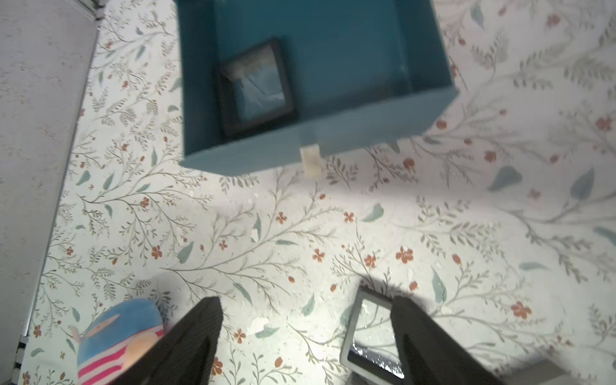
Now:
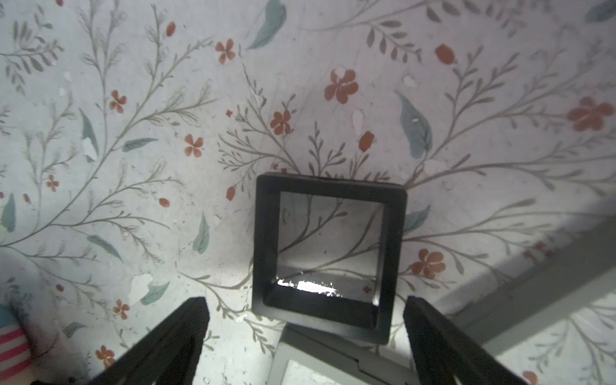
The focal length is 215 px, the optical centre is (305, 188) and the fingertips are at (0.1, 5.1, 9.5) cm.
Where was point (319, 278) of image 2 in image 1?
[376, 354]
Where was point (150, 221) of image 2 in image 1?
[279, 287]
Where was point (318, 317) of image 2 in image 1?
[373, 374]
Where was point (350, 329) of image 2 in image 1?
out of view
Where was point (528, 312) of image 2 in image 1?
out of view
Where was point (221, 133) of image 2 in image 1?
[336, 254]
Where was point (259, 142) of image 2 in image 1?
[356, 266]
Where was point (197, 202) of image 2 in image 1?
[312, 286]
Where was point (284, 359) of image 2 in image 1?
out of view
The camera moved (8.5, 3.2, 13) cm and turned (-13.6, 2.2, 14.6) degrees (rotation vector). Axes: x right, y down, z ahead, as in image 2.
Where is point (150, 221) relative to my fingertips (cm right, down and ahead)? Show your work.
In image 1: (279, 287)
Lens distortion: small
Without the rotation = (279, 287) rotated by (13.6, -2.2, -14.6) degrees = (291, 235)
Disparity in x = 291 − 150 = 141 px
Pixels from centre = 291 − 305 = -14 px
Depth = (focal length × move right − pixels from centre × move ahead) / disparity = (215 × 8.5 − (-14) × 13) / 141 = (1827.5 − (-182)) / 141 = 2009.5 / 141 = 14.3 cm
Right of the camera = (x − centre x) × depth / focal length = (150 − 305) × 14.3 / 215 = -10.3 cm
Down from the camera = (y − centre y) × depth / focal length = (221 − 188) × 14.3 / 215 = 2.2 cm
Offset = (right, down, depth) − fingertips = (-10.3, 2.2, 14.3) − (0.1, 5.1, 9.5) = (-10.4, -2.9, 4.8) cm
Is that point where the fingertips would close? no
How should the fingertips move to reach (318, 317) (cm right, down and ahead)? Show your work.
In image 1: (373, 374)
Lens distortion: small
Without the rotation = (373, 374) rotated by (13.6, -2.2, -14.6) degrees = (387, 280)
Disparity in x = 387 − 318 = 69 px
Pixels from centre = 387 − 305 = 82 px
Depth = (focal length × move right − pixels from centre × move ahead) / disparity = (215 × 8.5 − 82 × 13) / 69 = (1827.5 − 1066) / 69 = 761.5 / 69 = 11.0 cm
Right of the camera ≈ 0.6 cm
Down from the camera ≈ 6.1 cm
Offset = (right, down, depth) − fingertips = (0.6, 6.1, 11.0) − (0.1, 5.1, 9.5) = (0.5, 1.0, 1.5) cm
Is that point where the fingertips would close? maybe
